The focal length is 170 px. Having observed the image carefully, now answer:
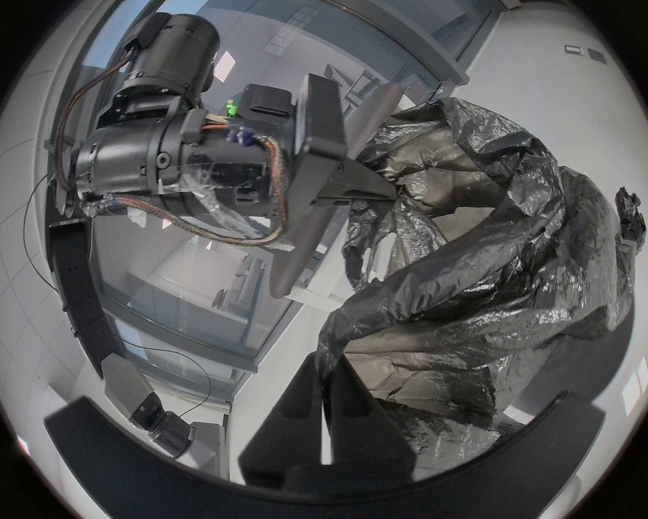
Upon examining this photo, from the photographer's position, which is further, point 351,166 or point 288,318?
point 288,318

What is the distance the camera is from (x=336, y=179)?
0.10m

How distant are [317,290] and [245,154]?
0.24 m

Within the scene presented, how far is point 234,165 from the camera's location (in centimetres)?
6.8

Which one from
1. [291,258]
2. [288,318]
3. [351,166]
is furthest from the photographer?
[288,318]

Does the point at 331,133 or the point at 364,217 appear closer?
the point at 331,133

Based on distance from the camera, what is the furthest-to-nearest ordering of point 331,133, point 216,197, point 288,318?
point 288,318 → point 216,197 → point 331,133

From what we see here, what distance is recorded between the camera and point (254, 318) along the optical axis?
1.44 meters

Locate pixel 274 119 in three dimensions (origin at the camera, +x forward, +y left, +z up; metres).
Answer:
(0.090, 0.031, 0.088)

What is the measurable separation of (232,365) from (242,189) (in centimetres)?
205.2

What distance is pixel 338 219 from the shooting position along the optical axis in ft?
0.80

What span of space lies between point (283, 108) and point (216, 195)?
74 mm

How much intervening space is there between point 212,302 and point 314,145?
1.60m

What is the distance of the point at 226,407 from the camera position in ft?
6.86

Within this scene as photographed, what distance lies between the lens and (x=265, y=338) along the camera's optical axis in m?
1.58

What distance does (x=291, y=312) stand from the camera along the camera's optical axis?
53.65 inches

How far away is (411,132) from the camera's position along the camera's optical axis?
0.11 m

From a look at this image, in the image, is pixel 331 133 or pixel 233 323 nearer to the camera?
pixel 331 133

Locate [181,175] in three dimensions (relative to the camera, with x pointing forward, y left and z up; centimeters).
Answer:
(6.0, 6.4, 3.8)

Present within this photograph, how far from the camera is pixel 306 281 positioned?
0.27 meters

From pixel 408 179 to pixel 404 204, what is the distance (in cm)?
2.3

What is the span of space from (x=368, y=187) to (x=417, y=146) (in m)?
0.06

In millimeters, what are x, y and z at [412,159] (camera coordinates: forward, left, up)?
(121, -72, 81)
